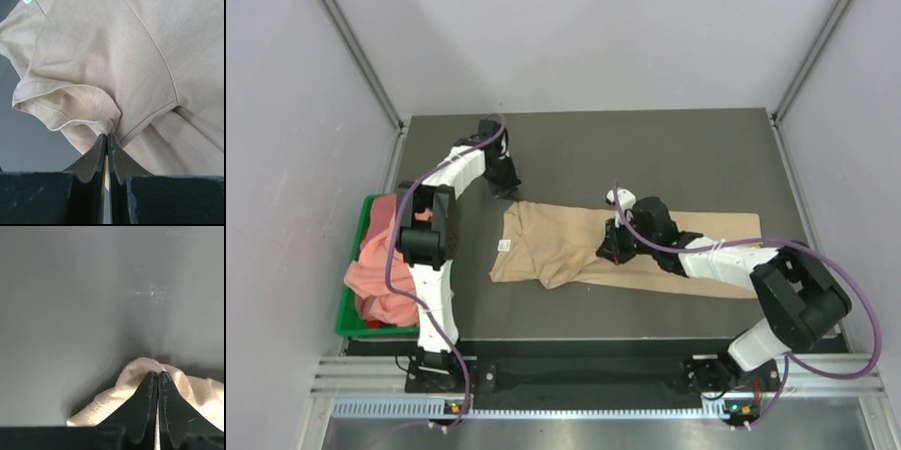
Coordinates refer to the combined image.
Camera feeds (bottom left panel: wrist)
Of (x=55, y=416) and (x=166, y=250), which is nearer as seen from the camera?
(x=166, y=250)

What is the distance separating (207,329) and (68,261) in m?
0.087

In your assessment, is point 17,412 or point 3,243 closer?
point 3,243

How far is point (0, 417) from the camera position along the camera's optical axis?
170 millimetres

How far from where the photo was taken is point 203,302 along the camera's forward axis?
0.489ft

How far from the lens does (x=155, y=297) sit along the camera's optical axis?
0.469 ft

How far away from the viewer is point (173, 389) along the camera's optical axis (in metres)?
0.114

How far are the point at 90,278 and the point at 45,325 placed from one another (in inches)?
1.26

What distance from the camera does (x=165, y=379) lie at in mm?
129

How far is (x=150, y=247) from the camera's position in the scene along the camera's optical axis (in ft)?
0.420

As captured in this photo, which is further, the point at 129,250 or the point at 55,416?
the point at 55,416

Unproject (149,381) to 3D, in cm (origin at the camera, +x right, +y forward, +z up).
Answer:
(1.7, 12.7, -2.0)

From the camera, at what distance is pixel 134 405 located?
0.098 metres

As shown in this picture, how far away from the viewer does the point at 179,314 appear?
15.1cm

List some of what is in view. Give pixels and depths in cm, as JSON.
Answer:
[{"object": "bare table", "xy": [153, 255], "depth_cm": 13.0}]

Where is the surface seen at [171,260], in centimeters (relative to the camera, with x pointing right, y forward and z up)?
(2.9, 13.3, 3.7)

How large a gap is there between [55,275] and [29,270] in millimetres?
11

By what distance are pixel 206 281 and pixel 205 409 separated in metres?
0.081
